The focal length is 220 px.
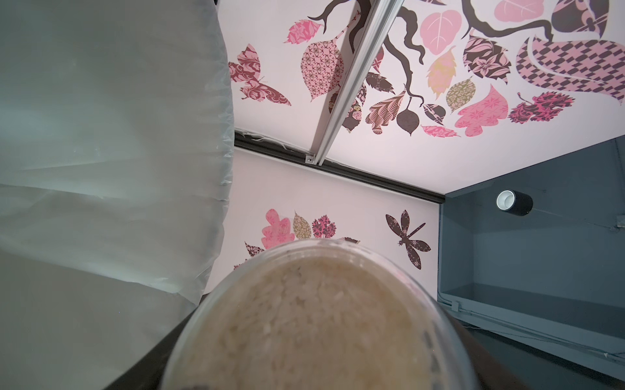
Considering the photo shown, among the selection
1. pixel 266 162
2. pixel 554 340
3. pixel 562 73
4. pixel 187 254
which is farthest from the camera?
pixel 554 340

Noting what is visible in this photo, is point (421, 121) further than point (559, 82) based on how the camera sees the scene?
Yes

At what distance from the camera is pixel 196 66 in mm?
137

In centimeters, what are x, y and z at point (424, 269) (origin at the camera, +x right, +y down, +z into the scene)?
(41.0, 28.5, 80.9)

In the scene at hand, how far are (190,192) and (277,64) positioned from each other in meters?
0.386

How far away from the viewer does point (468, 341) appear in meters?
0.067

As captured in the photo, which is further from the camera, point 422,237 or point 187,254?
point 422,237

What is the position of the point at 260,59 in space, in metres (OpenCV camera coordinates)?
(-0.118, -0.263, 0.478)

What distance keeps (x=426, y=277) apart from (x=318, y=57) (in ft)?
2.550

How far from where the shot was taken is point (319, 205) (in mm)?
805

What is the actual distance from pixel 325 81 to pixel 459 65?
257mm

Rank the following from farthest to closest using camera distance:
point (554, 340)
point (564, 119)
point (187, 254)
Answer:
point (554, 340) → point (564, 119) → point (187, 254)

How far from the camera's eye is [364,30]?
0.331 meters

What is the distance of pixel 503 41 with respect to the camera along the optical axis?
12.86 inches

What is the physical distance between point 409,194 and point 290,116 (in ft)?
1.811

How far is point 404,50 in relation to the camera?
0.377 meters

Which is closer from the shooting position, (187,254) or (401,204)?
(187,254)

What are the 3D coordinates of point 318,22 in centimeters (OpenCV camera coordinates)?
(0.6, -26.5, 37.1)

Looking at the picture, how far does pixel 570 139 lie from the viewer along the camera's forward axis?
1.533 ft

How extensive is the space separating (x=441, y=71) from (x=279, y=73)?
1.092 ft

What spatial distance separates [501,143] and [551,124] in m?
0.093

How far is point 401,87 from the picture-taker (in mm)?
451

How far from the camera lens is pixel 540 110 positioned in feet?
1.375
